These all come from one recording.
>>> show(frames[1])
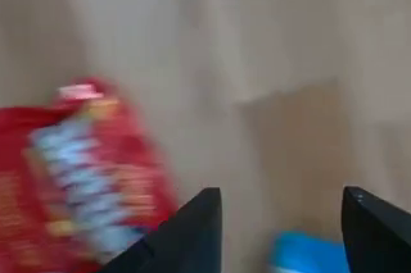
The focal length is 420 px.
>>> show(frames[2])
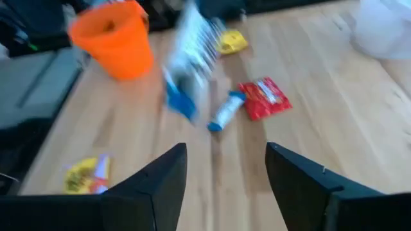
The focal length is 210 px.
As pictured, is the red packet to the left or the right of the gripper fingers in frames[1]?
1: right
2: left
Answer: 2
